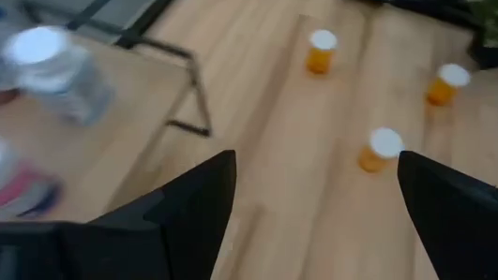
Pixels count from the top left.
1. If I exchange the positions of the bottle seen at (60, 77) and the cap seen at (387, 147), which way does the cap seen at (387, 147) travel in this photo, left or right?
left
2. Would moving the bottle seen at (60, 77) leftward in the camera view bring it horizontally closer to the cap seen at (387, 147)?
no
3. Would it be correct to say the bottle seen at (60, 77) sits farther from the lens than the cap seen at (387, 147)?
no
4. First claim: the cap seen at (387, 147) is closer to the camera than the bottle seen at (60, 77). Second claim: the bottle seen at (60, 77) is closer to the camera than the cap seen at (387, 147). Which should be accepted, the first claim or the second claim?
the second claim
